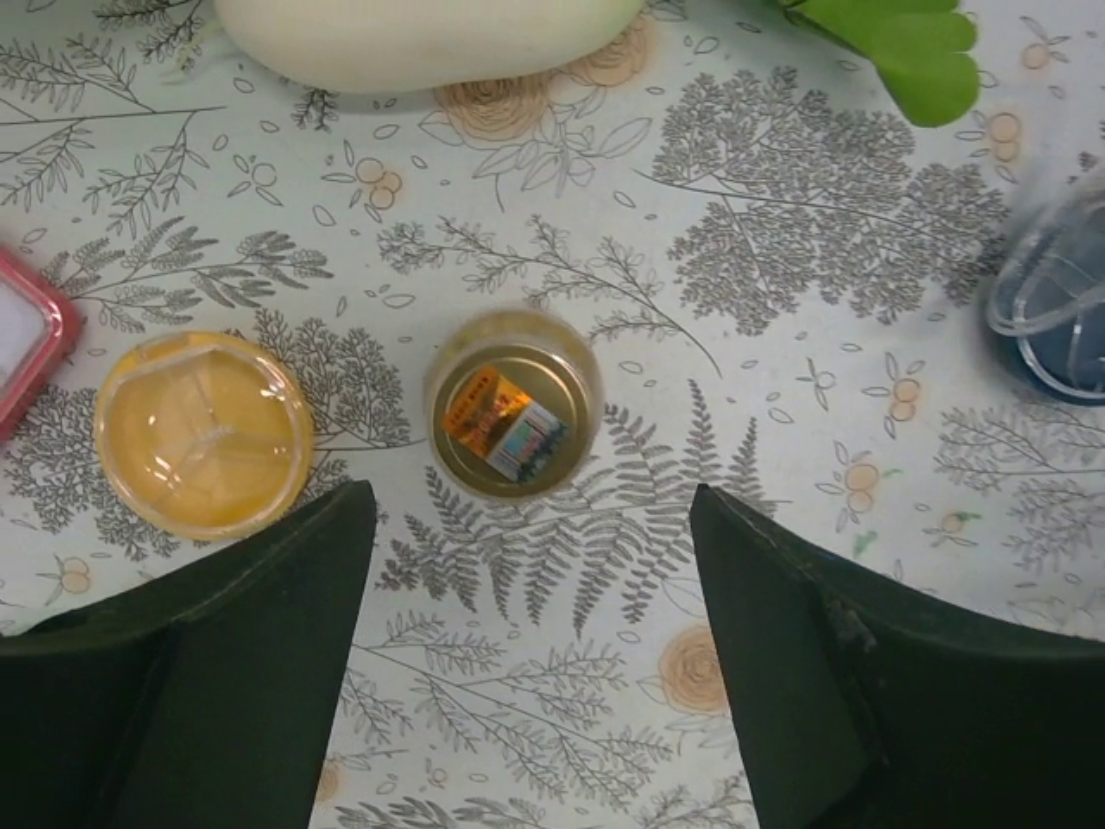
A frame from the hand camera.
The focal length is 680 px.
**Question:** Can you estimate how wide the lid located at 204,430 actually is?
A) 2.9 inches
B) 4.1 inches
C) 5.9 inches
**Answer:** A)

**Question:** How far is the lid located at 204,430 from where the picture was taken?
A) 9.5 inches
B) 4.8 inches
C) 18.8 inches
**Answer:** A)

